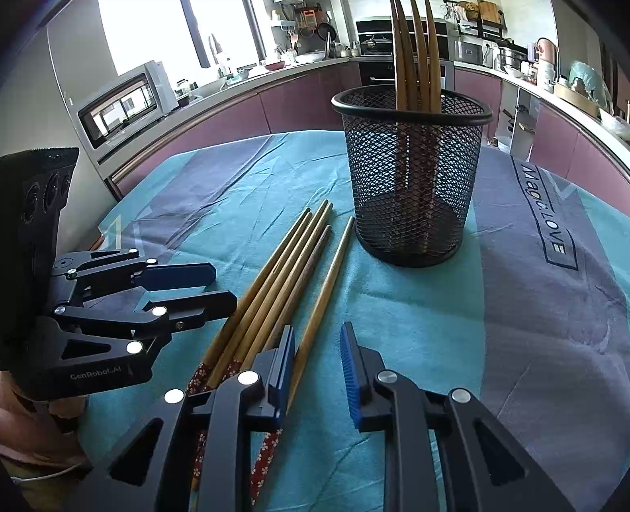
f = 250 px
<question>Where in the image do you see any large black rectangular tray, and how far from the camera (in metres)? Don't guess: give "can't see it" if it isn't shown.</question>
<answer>can't see it</answer>
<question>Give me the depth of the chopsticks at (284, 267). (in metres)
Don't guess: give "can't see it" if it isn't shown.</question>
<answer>0.156 m</answer>
